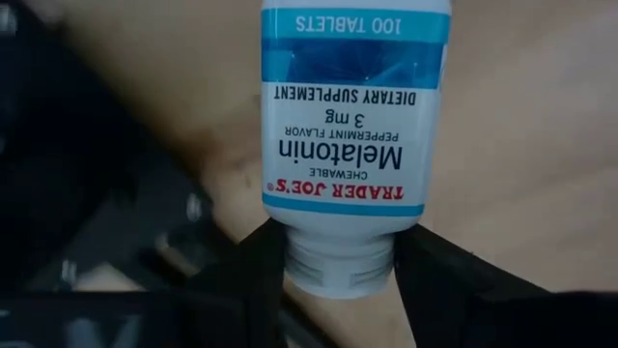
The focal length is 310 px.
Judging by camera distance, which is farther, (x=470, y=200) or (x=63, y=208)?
(x=470, y=200)

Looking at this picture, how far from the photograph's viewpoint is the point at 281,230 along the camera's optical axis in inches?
3.60

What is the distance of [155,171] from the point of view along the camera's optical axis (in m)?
0.157

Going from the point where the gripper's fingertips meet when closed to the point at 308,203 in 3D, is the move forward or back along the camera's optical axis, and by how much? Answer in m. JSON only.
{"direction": "back", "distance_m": 0.025}

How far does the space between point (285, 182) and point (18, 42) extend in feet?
0.410

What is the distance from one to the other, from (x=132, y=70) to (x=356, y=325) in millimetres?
258

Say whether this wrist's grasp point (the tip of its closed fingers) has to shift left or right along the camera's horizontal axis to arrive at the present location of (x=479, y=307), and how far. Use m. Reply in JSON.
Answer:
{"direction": "right", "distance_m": 0.021}

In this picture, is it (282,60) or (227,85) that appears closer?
(282,60)

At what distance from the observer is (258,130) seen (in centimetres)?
17.1

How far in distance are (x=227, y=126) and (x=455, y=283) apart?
13.8 centimetres

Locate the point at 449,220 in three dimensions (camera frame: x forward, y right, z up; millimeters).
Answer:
(208, 93, -29)

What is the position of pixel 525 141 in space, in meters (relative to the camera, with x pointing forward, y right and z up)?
(0.174, 0.121, 0.020)

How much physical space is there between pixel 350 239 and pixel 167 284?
17.8 centimetres

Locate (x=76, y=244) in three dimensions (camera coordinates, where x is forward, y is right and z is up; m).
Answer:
(0.178, -0.135, -0.039)

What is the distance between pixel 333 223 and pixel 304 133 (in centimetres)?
2.5

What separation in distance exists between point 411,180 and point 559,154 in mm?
153

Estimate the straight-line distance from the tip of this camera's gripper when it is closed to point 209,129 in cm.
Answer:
10.0

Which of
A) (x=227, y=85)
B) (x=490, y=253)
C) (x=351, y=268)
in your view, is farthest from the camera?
(x=490, y=253)

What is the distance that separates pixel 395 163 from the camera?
0.081 meters

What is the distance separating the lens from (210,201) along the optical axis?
0.170 metres

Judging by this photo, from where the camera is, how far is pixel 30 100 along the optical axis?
131 millimetres

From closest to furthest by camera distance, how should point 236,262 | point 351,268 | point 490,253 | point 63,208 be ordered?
point 236,262
point 351,268
point 63,208
point 490,253

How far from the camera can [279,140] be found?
0.082 metres

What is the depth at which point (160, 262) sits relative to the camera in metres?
0.209

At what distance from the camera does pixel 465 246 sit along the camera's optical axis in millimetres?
222

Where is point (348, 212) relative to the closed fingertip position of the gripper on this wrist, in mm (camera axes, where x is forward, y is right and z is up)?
(-25, 0, 10)

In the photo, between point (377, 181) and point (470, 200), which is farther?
point (470, 200)
